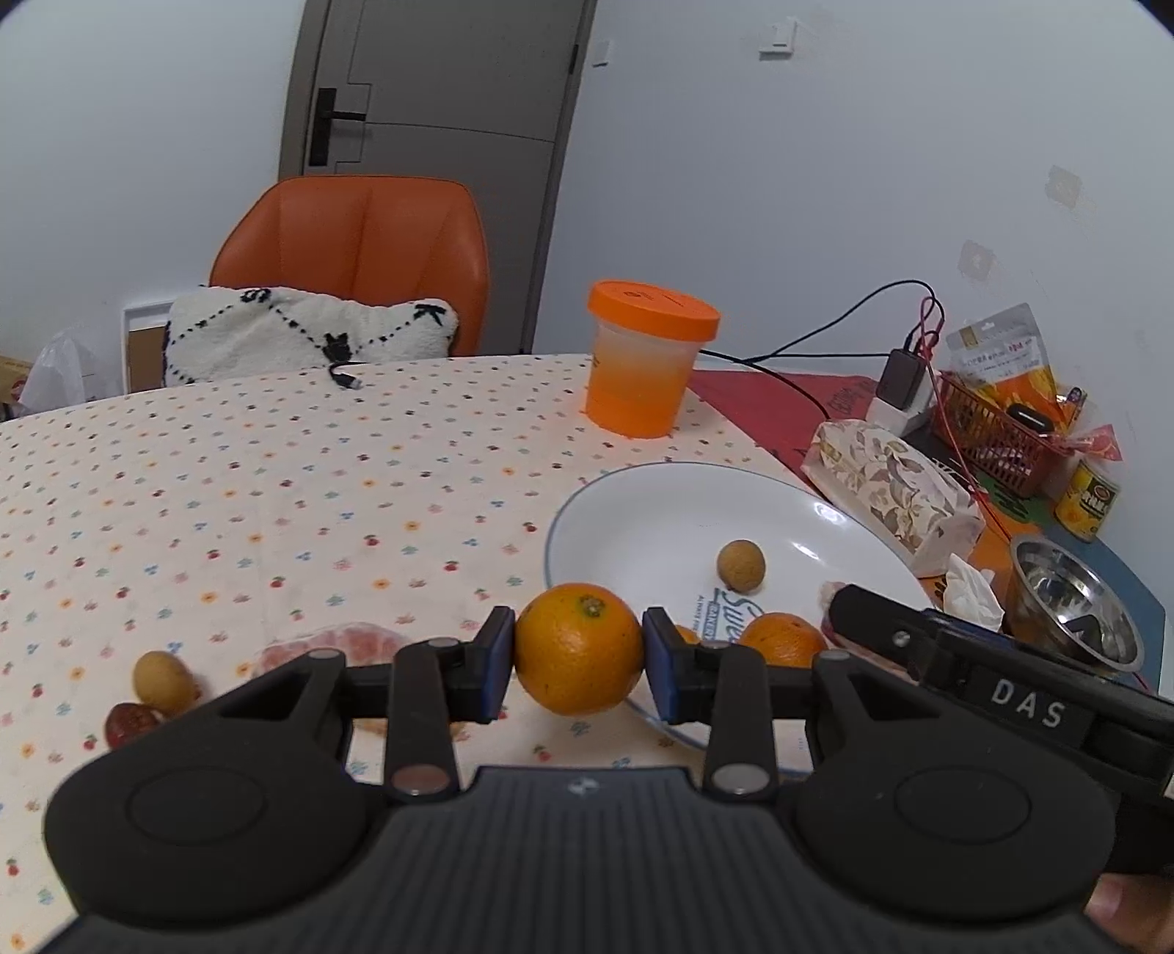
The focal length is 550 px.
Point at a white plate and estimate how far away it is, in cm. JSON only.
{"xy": [661, 507], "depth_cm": 29.9}
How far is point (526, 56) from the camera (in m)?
1.245
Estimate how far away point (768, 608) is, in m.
0.268
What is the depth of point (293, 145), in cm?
110.1
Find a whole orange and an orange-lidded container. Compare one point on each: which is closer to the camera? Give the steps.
Whole orange: at (579, 648), depth ≈ 13.1 cm
Orange-lidded container: at (646, 364), depth ≈ 38.7 cm
Compare the depths: 13.1 < 38.7
Closer: whole orange
